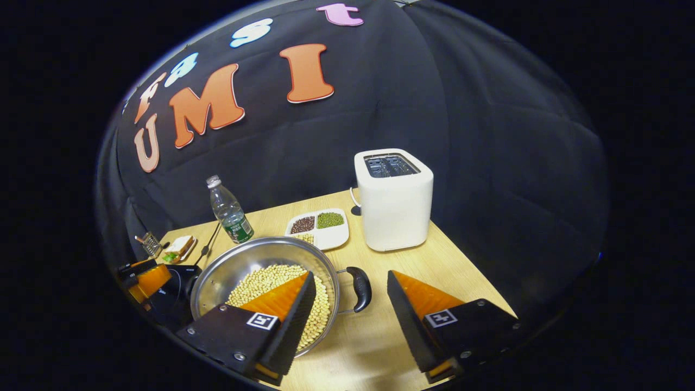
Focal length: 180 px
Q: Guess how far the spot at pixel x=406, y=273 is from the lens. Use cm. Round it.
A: 26cm
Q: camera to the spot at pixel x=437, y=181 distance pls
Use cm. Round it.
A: 75cm
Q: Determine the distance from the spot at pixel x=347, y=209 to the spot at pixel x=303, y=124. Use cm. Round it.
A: 36cm
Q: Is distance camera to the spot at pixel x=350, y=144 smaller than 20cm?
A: no
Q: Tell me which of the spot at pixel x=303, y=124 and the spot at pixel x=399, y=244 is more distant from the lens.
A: the spot at pixel x=303, y=124
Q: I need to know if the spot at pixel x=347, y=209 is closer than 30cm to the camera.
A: no
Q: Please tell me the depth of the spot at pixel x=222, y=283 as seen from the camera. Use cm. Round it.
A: 24cm
